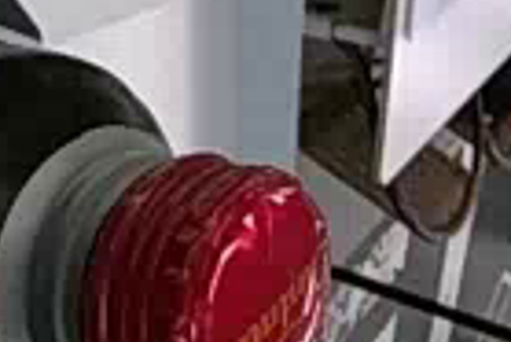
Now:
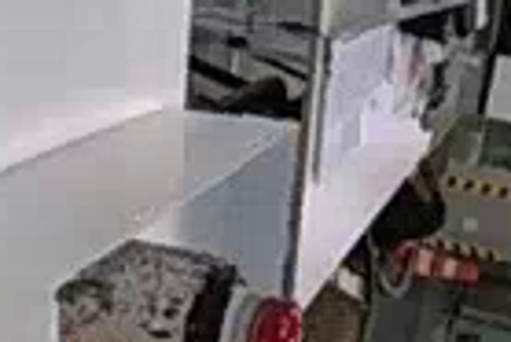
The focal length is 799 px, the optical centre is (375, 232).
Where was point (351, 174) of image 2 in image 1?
[452, 30]
